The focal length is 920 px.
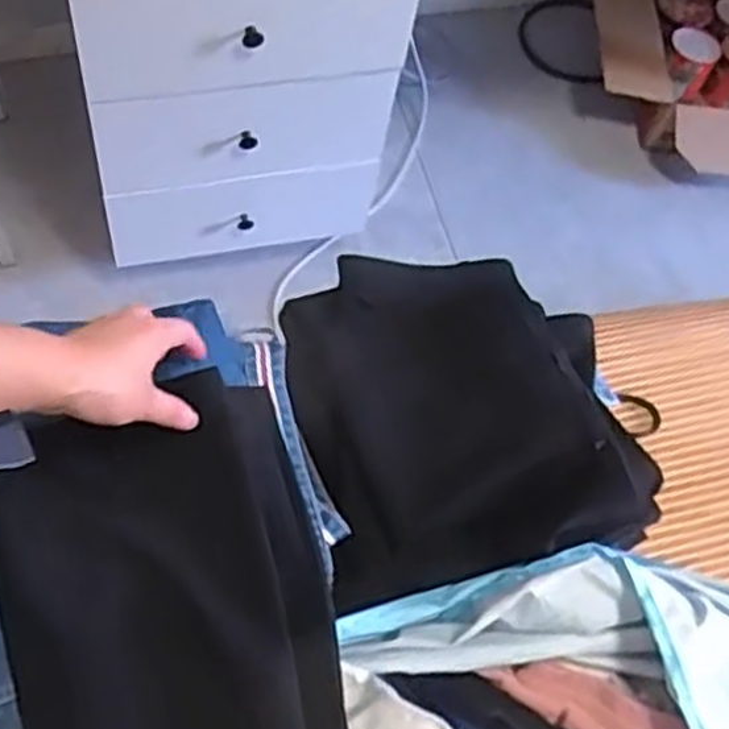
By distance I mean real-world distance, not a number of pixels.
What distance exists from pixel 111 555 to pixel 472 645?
0.254 m

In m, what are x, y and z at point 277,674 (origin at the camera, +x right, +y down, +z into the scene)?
(-0.062, 0.198, 0.639)

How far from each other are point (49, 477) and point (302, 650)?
0.202m

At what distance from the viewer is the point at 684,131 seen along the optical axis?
1.722m

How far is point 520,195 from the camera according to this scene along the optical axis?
1.776 metres

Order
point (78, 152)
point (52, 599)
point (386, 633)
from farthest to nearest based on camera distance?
point (78, 152) > point (386, 633) > point (52, 599)

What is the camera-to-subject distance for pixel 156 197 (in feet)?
4.104

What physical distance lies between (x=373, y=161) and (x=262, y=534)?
0.779 m

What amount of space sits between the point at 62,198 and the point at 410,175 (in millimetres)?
633

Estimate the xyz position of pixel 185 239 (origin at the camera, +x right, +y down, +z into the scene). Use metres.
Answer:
(-0.275, -0.191, 1.362)

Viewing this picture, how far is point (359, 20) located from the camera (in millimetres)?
1042

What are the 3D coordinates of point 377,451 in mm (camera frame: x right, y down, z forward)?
(6, 64, 751)

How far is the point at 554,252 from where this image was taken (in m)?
1.745

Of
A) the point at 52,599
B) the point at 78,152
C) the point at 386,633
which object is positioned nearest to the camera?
the point at 52,599

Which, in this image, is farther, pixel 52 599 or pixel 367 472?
pixel 367 472

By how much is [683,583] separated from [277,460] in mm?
287

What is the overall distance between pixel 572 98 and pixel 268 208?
2.485 ft

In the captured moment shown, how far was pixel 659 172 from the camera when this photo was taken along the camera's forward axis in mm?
1747

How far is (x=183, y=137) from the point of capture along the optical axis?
115.5cm

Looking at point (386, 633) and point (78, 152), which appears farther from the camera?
point (78, 152)

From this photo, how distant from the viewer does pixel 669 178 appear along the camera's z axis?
5.724 feet

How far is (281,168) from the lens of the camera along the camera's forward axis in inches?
49.68
